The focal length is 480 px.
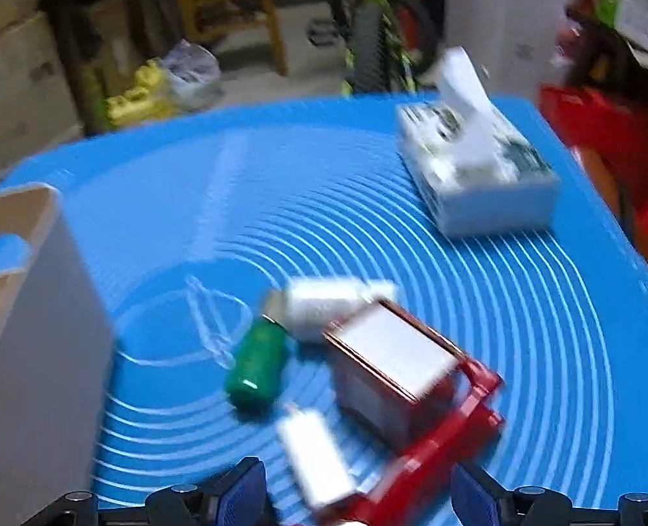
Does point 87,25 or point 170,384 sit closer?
point 170,384

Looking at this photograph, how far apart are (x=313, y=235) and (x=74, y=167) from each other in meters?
0.358

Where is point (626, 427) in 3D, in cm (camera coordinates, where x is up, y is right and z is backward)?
(-8.7, 17.2, -22.4)

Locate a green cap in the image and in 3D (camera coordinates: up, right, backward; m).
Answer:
(256, 366), at (-0.056, -0.037, -0.260)

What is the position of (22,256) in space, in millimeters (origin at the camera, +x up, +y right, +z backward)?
(21, -299, -415)

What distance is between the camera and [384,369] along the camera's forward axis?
0.206 meters

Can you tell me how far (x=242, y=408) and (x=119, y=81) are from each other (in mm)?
1557

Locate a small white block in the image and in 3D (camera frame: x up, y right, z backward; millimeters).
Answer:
(314, 457), at (-85, -5, -202)

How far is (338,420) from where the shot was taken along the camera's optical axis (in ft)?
0.827

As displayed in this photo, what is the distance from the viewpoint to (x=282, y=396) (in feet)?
0.880

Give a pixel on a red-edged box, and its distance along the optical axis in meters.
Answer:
[395, 363], 0.209 meters

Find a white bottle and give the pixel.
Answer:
(324, 302)

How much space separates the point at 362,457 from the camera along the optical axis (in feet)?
0.770

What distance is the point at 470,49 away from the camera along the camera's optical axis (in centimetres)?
155.3

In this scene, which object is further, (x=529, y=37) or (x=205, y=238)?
(x=529, y=37)

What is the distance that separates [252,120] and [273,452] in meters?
0.405

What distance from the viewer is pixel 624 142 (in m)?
0.850

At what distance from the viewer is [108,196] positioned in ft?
1.534

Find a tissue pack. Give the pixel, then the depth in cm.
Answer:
(473, 169), 32.4 cm

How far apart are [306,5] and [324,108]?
275.4 centimetres

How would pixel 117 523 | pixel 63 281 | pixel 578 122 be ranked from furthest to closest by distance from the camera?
pixel 578 122 > pixel 63 281 > pixel 117 523

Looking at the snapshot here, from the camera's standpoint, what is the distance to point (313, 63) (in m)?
1.994
